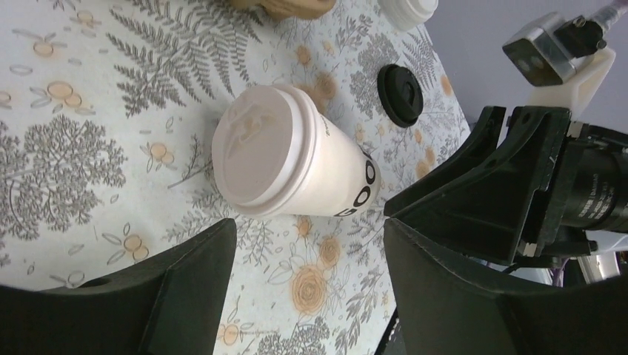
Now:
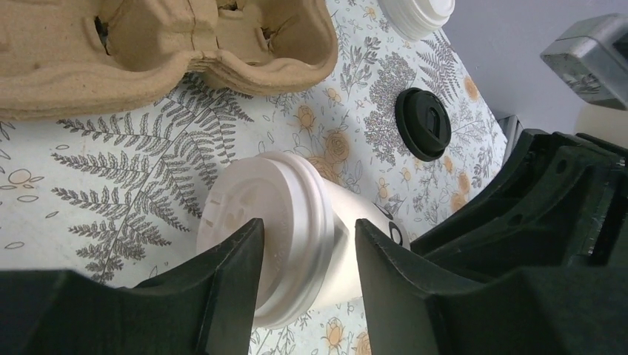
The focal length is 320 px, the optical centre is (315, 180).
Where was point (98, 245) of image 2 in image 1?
[132, 85]
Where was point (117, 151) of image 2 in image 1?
[156, 26]
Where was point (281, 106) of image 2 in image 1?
[285, 40]
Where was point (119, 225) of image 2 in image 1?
[150, 78]
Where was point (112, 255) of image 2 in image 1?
[141, 96]
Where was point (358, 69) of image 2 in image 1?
[351, 36]
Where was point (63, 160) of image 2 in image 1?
[116, 17]
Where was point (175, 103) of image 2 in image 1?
[204, 8]
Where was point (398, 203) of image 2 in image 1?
[370, 149]
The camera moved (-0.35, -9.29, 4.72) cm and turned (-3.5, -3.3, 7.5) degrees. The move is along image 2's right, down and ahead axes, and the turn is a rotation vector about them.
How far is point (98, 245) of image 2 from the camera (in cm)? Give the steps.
In image 1: (132, 85)
Lens distortion: small
Without the rotation = (132, 85) rotated by (3.5, 3.3, -7.5) degrees = (141, 90)
Disparity in y = 90 - 245 = -155 px
Pixels from centre = 90 - 180 = -90 px
Depth = (focal length * move down - pixels from centre * move ahead) / disparity = (320 * (-9.29) - (-90) * 4.72) / (-155) = (-2972.8 - (-424.8)) / (-155) = -2548 / (-155) = 16.4 cm
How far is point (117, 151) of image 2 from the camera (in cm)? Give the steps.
In image 1: (156, 26)
Lens distortion: small
Without the rotation = (156, 26) rotated by (3.5, 3.3, -7.5) degrees = (154, 27)
Disparity in y = 27 - 151 = -124 px
Pixels from centre = 27 - 180 = -153 px
Depth = (focal length * move down - pixels from centre * move ahead) / disparity = (320 * (-9.29) - (-153) * 4.72) / (-124) = (-2972.8 - (-722.16)) / (-124) = -2250.64 / (-124) = 18.2 cm
